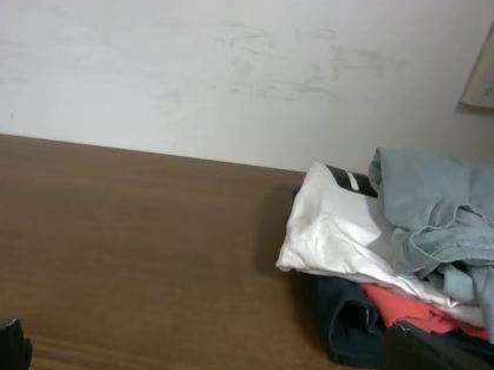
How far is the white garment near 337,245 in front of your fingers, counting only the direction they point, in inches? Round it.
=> 8
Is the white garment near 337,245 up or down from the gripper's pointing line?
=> down
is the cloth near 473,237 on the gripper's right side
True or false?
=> True
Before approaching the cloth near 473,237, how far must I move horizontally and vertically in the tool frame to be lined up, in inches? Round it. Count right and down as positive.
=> [+8, +3]
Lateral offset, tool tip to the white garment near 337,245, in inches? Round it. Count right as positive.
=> +4
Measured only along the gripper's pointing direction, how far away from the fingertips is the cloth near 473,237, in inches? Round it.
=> 7
